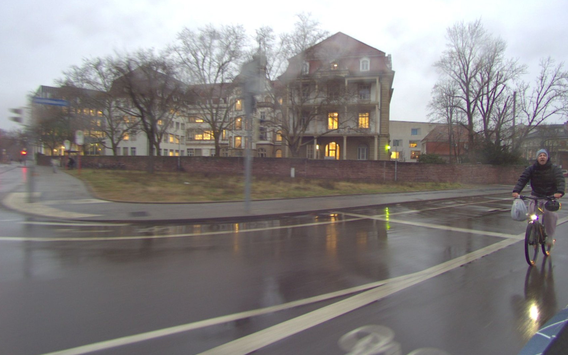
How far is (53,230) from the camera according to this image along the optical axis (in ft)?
25.2

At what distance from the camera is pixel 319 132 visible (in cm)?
4967

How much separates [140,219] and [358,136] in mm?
45209

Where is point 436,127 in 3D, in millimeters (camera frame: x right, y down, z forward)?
(35844, -11274, 77928)

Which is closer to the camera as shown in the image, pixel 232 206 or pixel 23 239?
pixel 23 239

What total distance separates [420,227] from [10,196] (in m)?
13.9

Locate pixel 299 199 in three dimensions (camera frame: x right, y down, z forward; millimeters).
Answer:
(688, 926, 14873)

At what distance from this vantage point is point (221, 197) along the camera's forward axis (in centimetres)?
1361

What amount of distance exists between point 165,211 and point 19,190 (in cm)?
818

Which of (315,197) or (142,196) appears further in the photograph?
(315,197)

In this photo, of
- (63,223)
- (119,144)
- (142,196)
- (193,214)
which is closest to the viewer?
(63,223)

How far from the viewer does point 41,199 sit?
38.8ft

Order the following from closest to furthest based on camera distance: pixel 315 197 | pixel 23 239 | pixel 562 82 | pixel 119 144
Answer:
pixel 23 239 → pixel 315 197 → pixel 562 82 → pixel 119 144

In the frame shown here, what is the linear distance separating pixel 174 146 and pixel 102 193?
69319 mm

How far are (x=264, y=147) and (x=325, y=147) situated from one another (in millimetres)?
28598

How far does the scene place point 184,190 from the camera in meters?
14.2

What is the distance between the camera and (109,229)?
8112mm

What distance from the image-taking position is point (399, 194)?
1919cm

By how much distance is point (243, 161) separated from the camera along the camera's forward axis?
43.0 metres

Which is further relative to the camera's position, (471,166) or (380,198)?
(471,166)

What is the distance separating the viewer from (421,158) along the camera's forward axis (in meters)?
38.8

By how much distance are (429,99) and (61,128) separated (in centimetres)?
7048

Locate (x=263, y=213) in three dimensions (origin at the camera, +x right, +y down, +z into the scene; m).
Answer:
(-0.68, 1.12, 10.81)
